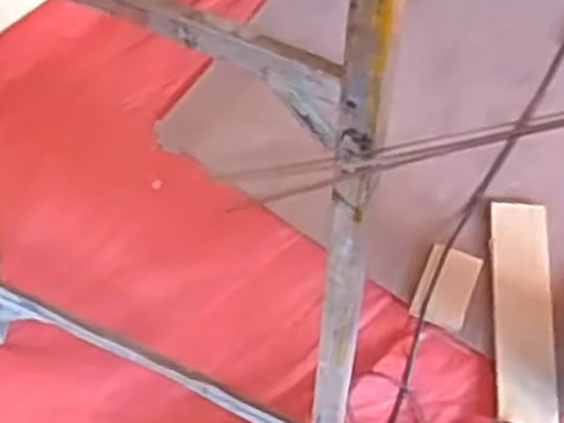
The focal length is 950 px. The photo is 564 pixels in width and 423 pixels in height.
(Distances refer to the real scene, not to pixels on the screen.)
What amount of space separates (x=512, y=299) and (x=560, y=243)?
187 mm

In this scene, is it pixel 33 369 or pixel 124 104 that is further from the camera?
pixel 124 104

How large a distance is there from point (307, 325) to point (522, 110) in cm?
48.0

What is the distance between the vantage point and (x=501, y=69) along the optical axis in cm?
151.0

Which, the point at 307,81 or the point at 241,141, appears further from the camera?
the point at 241,141

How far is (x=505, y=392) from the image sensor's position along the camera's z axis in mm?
1344

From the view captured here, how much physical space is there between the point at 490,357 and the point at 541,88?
0.449m

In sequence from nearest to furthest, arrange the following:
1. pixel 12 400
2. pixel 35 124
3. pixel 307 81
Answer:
pixel 307 81 < pixel 12 400 < pixel 35 124

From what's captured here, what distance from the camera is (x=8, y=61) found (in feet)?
4.916

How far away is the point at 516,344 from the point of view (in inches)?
53.94

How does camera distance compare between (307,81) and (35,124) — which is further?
(35,124)

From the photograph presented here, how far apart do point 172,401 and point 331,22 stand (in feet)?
2.246

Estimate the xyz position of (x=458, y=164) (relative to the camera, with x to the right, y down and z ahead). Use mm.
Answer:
(272, -74, 1481)

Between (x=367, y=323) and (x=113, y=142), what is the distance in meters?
0.494

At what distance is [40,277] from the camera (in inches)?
55.80

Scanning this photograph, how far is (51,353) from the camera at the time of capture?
137.4cm

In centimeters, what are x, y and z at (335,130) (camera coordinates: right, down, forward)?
(4.2, -6.3, 74.2)

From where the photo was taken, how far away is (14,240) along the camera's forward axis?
1.415m

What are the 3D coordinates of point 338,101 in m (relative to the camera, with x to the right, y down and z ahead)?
(0.042, -0.082, 0.705)

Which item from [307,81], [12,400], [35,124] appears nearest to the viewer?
[307,81]

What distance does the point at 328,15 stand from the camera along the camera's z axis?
159.4cm

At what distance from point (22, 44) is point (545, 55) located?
0.849 meters

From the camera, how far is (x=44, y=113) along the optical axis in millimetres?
1496
